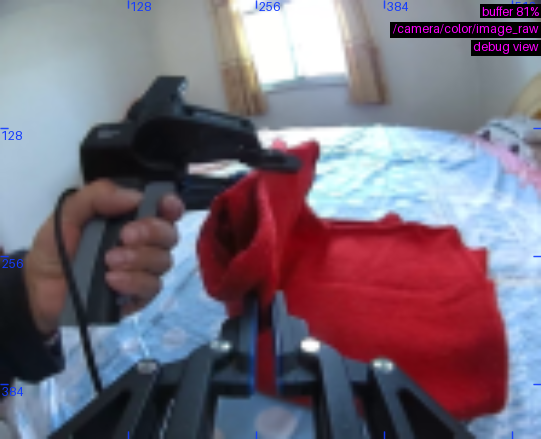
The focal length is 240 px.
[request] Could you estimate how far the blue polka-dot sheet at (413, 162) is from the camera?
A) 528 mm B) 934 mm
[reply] A) 528 mm
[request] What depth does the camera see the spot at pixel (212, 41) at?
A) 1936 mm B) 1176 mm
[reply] A) 1936 mm
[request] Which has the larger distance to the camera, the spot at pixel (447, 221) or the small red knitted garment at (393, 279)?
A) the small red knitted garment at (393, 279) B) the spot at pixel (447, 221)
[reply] B) the spot at pixel (447, 221)
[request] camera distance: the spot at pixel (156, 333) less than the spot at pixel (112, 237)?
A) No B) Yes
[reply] A) No
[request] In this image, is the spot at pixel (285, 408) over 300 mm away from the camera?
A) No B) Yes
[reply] A) No
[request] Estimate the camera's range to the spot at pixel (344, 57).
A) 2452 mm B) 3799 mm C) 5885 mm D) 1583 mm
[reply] D) 1583 mm
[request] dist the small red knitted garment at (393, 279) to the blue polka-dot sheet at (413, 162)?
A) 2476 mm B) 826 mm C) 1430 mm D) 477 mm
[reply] D) 477 mm
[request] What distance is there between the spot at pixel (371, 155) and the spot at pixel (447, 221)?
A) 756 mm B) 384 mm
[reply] B) 384 mm
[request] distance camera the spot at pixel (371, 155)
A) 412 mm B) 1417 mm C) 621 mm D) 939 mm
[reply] C) 621 mm
